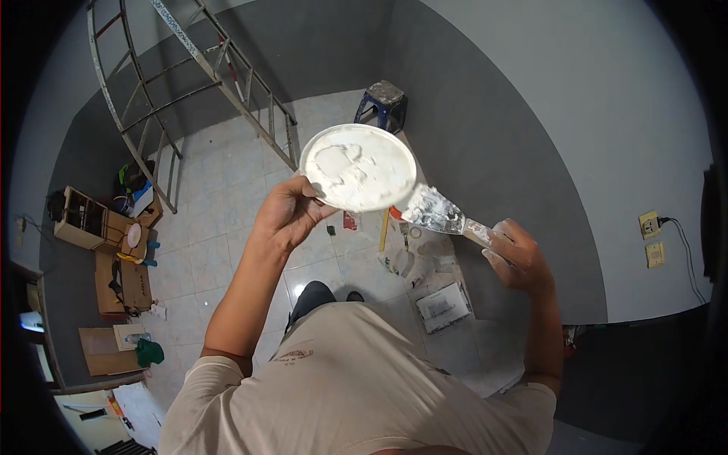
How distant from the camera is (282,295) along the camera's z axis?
1499 millimetres

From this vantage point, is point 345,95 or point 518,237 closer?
point 518,237

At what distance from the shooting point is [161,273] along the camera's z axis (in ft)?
4.58

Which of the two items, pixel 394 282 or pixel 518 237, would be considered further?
pixel 394 282

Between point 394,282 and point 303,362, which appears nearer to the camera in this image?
point 303,362

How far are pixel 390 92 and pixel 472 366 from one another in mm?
2149

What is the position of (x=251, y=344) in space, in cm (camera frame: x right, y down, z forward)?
(-19.1, 20.4, 32.2)

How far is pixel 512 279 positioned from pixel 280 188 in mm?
362

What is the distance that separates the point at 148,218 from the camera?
4.450 feet

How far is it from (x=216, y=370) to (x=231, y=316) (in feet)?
0.32

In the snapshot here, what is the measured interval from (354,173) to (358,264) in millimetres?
1304

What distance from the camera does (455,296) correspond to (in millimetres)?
1518

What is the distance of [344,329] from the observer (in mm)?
357

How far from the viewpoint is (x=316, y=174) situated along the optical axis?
0.34 metres

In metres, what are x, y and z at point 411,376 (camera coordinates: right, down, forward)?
(0.060, 0.193, 0.244)

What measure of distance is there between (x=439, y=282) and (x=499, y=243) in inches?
54.91

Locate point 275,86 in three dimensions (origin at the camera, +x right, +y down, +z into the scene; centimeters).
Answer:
(-78.0, -120.5, 167.4)

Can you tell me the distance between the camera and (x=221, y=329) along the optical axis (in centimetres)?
29.4

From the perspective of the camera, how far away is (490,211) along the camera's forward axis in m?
1.11

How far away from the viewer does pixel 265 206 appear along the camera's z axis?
29.1 centimetres

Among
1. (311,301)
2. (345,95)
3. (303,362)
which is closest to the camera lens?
(303,362)

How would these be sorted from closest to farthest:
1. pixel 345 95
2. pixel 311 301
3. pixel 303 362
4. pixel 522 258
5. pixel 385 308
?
pixel 303 362
pixel 522 258
pixel 311 301
pixel 385 308
pixel 345 95

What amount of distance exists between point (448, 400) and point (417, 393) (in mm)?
40
